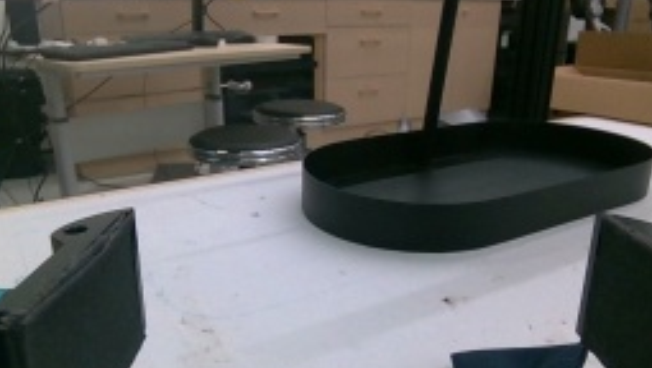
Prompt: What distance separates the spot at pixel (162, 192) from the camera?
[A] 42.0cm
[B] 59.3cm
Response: A

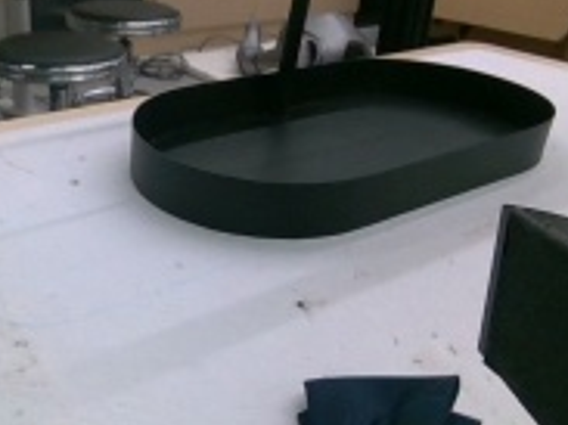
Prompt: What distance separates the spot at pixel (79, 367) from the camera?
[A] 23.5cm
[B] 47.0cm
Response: A

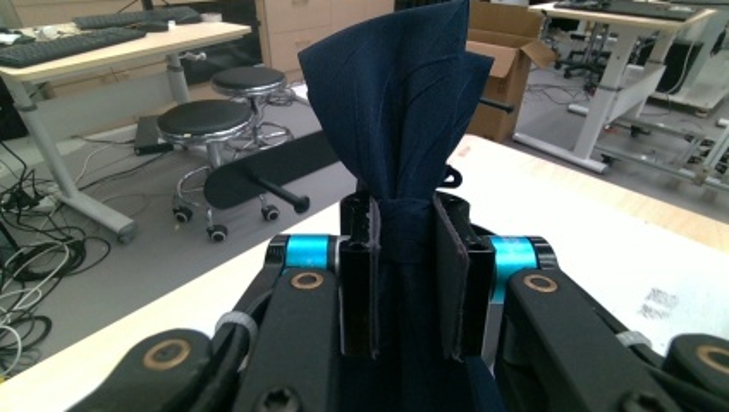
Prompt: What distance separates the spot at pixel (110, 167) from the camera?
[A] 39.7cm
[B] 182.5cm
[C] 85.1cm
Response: B

